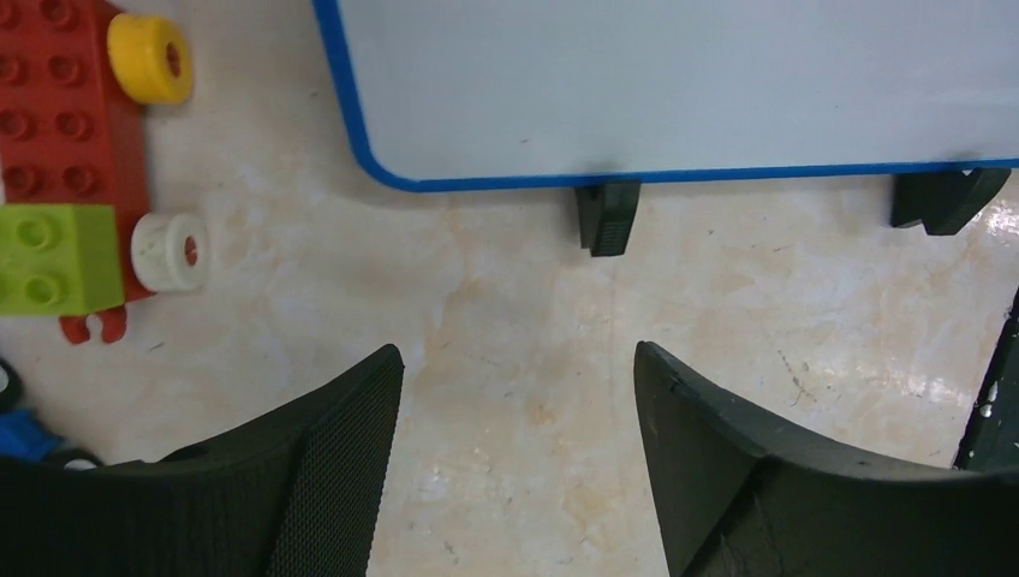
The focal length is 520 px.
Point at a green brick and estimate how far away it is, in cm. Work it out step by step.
Location: (61, 281)
Edge pixels: (62, 204), (62, 315)
Apparent size = 315 − 204 = 111 px
Physical size ≈ 3.2 cm
Distance = focal length × physical size ÷ apparent size = 520 × 3.2 ÷ 111 = 15.0 cm
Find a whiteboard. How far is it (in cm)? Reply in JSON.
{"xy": [476, 90], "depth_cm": 15.0}
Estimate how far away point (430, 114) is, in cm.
15.3
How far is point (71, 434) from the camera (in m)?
0.198
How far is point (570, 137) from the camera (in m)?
0.168
